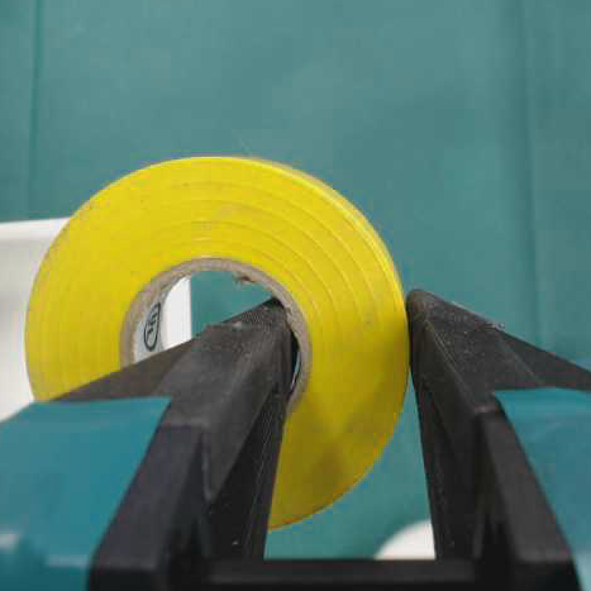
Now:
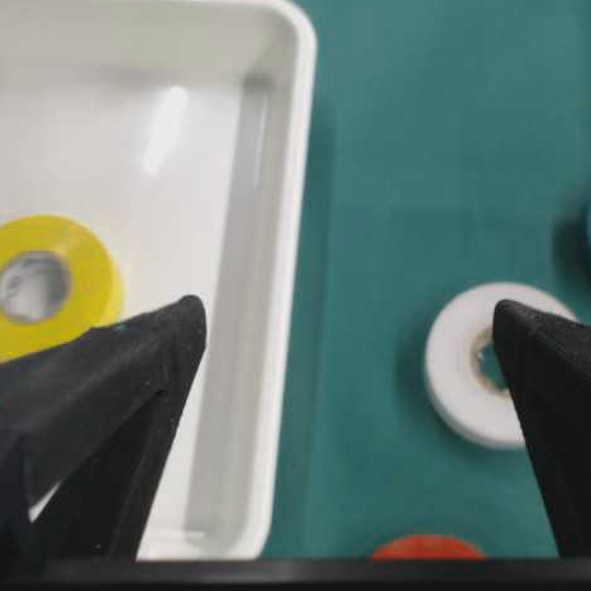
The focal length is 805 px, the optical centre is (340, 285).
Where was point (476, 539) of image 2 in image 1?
out of view
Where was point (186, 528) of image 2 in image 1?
out of view
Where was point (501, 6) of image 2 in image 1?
[409, 144]
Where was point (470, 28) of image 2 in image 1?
[374, 179]
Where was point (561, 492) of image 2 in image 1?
on the gripper
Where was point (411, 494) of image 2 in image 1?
out of view
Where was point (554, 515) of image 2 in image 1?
on the gripper
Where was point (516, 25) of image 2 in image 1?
[428, 167]
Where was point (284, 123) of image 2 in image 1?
hidden
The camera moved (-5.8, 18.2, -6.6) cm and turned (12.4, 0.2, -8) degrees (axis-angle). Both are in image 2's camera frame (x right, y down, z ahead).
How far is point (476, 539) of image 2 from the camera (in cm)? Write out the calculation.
In image 1: out of view, so can't triangulate
Depth by eye ≈ 35.8 cm
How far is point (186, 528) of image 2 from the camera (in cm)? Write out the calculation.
In image 1: out of view, so can't triangulate
Depth by eye ≈ 35.6 cm
